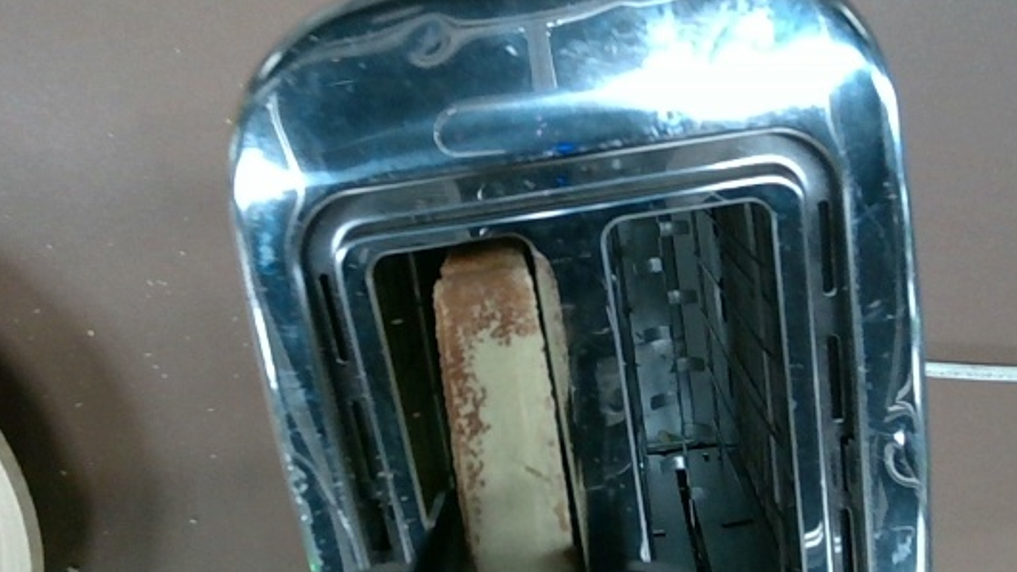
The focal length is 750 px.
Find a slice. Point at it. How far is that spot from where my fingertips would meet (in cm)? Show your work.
Where the fingertips would meet: pixel (529, 530), depth ~ 16.4 cm
Slice: pixel (513, 450), depth ~ 14.3 cm
Forward = object depth - fingertip depth = 14.3 - 16.4 = -2.1 cm
Right of the fingertips ~ -0.2 cm
Down from the fingertips ~ -2.3 cm
Distance = sqrt(forward**2 + right**2 + down**2) = sqrt((-2.1)**2 + (-0.2)**2 + (-2.3)**2) = 3.1 cm
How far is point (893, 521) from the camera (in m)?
0.176
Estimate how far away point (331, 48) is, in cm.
15.2
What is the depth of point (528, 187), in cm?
15.5
